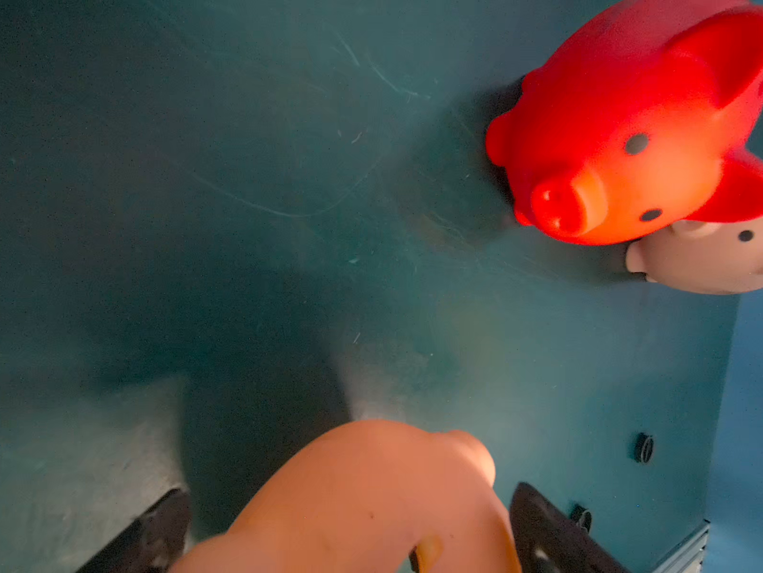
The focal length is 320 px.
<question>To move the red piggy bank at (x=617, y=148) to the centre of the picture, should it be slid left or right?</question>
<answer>Left.</answer>
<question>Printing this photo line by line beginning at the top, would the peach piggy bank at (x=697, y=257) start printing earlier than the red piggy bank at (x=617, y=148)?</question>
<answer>No.</answer>
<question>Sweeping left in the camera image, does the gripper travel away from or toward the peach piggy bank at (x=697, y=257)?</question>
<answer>Away from.</answer>
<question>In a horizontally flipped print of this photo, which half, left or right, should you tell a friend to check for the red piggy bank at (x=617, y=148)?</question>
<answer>Left.</answer>
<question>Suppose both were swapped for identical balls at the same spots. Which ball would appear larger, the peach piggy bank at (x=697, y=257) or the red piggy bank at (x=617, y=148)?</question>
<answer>The red piggy bank.</answer>
